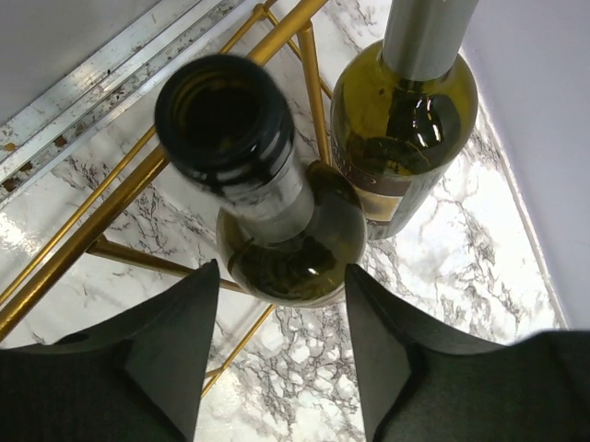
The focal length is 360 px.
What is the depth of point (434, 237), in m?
0.443
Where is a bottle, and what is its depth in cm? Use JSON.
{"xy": [404, 110], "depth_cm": 16.0}
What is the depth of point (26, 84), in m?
0.259
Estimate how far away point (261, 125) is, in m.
0.068
